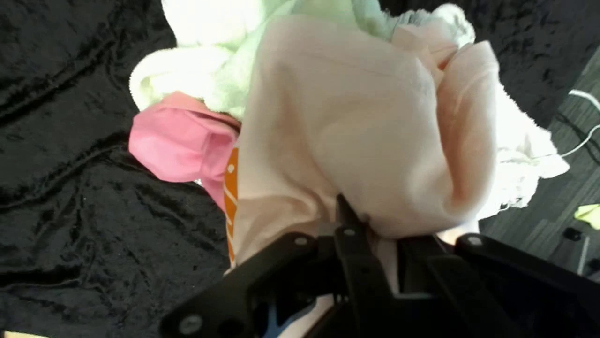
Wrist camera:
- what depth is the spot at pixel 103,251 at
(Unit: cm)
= 36.8
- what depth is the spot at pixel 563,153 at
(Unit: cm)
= 167.3
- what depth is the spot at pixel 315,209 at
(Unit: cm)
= 14.9
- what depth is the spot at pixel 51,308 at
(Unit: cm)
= 38.3
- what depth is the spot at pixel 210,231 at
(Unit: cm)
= 38.5
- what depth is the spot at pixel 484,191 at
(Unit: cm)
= 13.2
